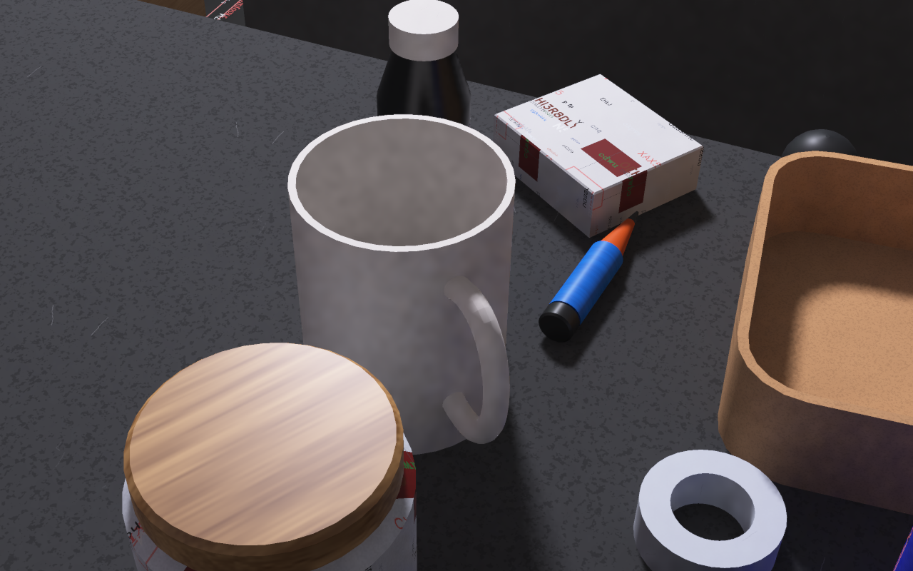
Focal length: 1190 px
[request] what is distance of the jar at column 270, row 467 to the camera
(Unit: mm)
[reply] 333 mm.
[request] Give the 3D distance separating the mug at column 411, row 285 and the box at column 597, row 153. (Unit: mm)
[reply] 207 mm.
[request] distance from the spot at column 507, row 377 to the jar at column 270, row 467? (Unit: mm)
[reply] 121 mm.
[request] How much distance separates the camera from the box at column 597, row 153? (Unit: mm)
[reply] 608 mm.
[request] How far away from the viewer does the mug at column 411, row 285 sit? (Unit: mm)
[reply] 433 mm.
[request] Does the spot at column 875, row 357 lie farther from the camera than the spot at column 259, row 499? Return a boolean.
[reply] True
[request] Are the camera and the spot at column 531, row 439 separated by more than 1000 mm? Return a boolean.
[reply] False
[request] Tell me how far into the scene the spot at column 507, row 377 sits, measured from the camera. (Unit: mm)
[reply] 431 mm.
